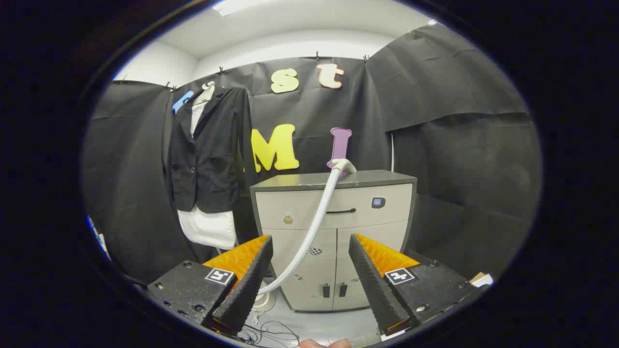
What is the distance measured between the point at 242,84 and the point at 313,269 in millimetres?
1384

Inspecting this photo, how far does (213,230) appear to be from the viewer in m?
0.472

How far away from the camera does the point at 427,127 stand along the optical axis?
57.9 cm

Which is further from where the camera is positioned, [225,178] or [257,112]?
[257,112]

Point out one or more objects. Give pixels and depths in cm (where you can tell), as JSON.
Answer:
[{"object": "white shirt", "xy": [209, 227], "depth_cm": 47.4}, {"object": "hanger", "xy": [206, 92]}, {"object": "black jacket", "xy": [208, 155], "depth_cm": 49.7}]

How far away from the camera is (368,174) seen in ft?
1.852

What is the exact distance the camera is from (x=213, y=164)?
498 millimetres

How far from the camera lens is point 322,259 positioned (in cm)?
46.2

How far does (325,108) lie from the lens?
36.39 inches

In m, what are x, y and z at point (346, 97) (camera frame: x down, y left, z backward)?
(-0.610, -0.220, -0.916)

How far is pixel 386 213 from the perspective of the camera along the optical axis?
442mm

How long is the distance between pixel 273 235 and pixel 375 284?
17.80 inches

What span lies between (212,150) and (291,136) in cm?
52.1

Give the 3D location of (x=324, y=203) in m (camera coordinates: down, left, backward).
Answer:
(0.080, -0.027, -0.390)

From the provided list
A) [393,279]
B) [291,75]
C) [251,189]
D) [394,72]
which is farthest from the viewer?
[291,75]

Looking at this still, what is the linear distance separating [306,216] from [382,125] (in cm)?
83.8

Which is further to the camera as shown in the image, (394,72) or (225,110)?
(394,72)

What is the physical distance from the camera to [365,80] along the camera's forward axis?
891mm
